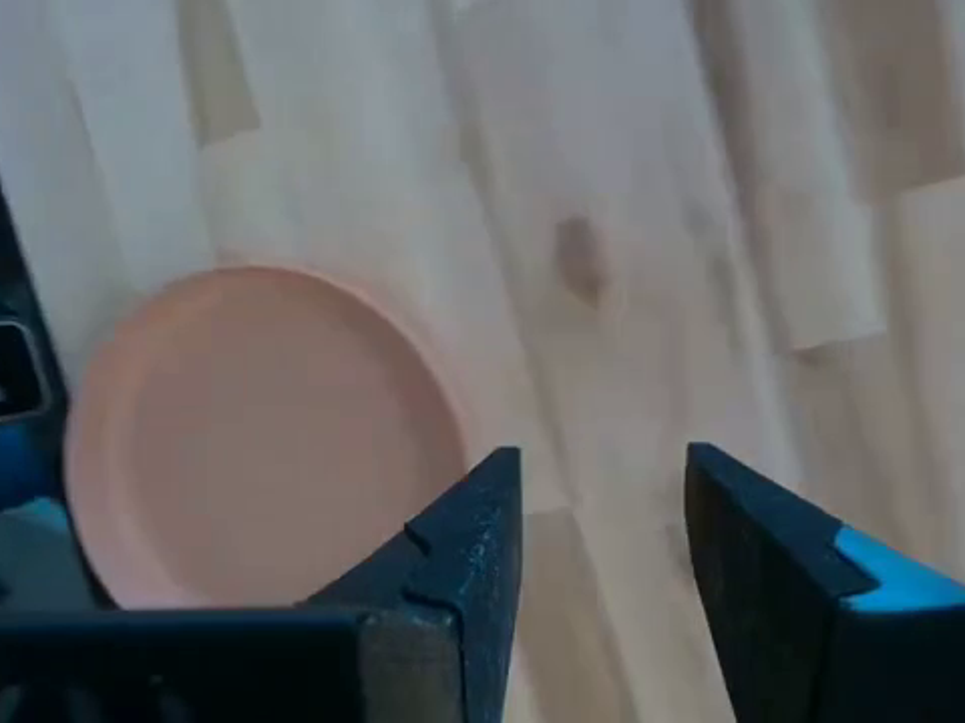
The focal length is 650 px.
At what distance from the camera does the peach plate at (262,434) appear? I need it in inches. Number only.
11.6
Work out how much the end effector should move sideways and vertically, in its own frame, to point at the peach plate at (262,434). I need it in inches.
5.5 left / 3.1 down
